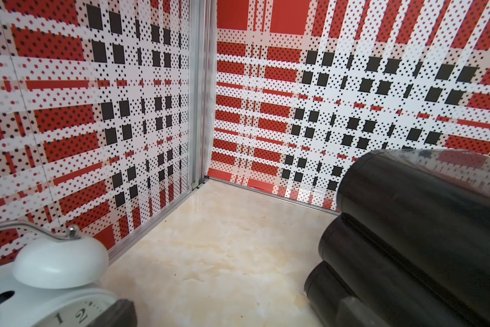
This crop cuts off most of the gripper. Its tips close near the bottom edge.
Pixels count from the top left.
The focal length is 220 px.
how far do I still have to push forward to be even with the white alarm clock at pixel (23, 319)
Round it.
Depth-wise, along the approach, the white alarm clock at pixel (23, 319) lies in front of the fingers by 1 cm.

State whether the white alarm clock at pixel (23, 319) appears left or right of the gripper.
To line up with the white alarm clock at pixel (23, 319), the gripper must shift left.

